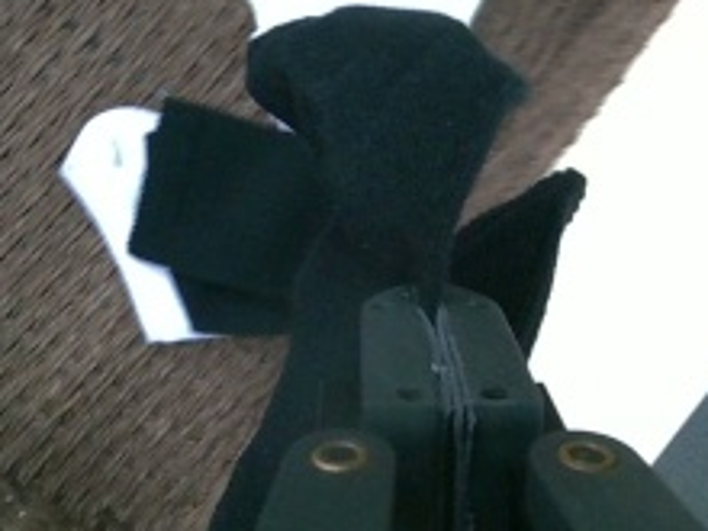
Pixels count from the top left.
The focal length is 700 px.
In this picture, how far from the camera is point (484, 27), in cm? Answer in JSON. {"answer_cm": 34.4}
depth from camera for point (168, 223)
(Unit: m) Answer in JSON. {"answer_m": 0.300}
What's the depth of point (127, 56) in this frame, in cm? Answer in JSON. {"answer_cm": 32.4}
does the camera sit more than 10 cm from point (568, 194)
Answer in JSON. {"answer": true}
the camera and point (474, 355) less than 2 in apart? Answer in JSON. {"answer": false}
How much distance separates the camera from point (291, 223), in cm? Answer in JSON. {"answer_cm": 29.9}
